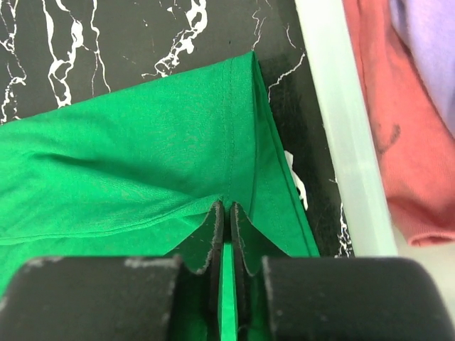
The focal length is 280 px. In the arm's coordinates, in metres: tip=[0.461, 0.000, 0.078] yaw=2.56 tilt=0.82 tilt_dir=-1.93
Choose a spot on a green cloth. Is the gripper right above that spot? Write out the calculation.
Green cloth: at (117, 173)
Going straight down, the gripper lands at: (227, 209)
Error right in the image ≈ -0.105 m
Error up in the image ≈ 0.015 m
Image right, in the arm's axes = (cos(yaw), sin(yaw)) = (cos(2.56), sin(2.56)) = (-0.836, 0.549)
Image up, in the arm's axes = (-sin(yaw), cos(yaw)) = (-0.549, -0.836)
Move = error right · image right + error up · image up = -0.105 · (-0.836, 0.549) + 0.015 · (-0.549, -0.836) = (0.080, -0.070) m
New position = tip + move = (0.461, 0.000) + (0.080, -0.070) = (0.541, -0.070) m
Distance to move = √(0.080² + (-0.070)²) = 0.106 m
Lined up (within 0.02 m)? 0.106 ≥ 0.02, so no
